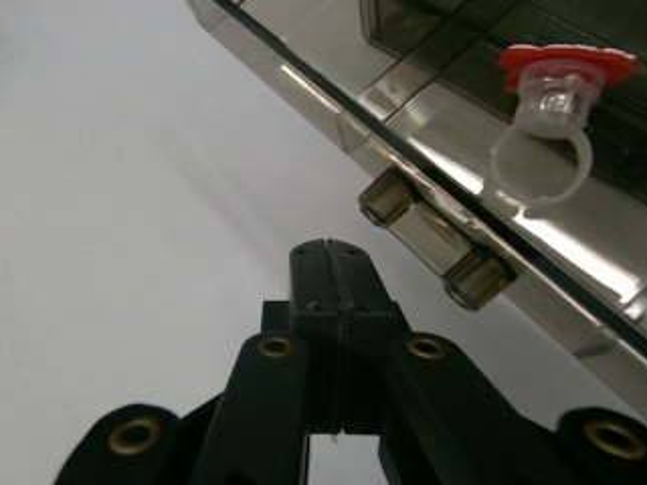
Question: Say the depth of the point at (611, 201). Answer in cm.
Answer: 17.0

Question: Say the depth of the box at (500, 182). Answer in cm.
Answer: 18.0

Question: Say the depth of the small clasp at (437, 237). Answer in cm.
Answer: 9.4

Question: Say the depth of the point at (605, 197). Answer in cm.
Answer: 17.1

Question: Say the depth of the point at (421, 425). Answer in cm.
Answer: 5.9

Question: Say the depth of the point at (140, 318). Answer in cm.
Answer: 18.5

